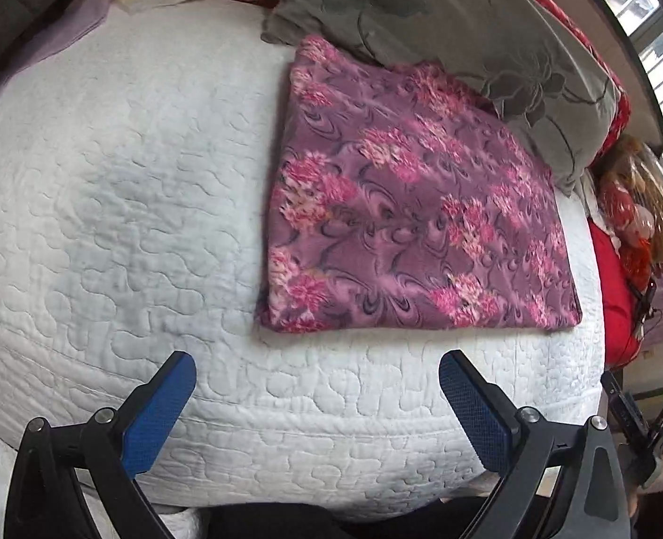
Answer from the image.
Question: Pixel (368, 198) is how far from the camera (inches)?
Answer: about 7.3in

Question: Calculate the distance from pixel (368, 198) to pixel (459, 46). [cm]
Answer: about 29.0cm

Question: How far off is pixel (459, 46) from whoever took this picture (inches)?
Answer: about 10.3in

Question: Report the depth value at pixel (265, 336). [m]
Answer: about 0.158m

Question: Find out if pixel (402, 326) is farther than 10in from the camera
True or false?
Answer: false

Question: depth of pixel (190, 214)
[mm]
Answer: about 160mm

